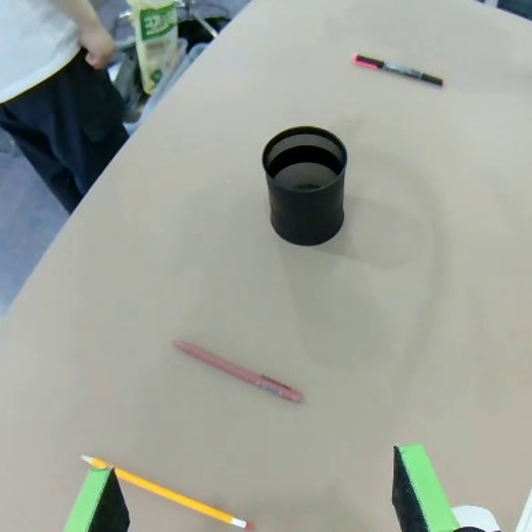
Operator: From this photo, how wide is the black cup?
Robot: 2.9 inches
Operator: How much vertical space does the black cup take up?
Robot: 3.9 inches
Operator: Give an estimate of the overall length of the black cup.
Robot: 5.0 inches
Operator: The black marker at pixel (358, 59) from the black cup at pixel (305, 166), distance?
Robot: 10.3 inches
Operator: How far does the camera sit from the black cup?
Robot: 20.1 inches
